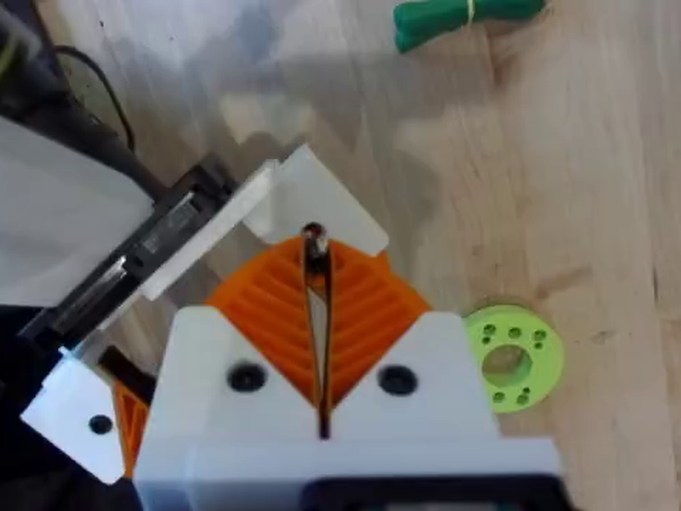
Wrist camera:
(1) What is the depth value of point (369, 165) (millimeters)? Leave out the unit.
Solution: 387
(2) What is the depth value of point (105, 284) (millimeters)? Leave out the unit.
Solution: 200
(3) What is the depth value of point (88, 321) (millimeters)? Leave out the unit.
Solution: 210
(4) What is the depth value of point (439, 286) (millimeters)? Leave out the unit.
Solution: 419
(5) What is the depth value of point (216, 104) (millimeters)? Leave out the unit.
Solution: 368
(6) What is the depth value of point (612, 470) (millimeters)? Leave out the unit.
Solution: 479
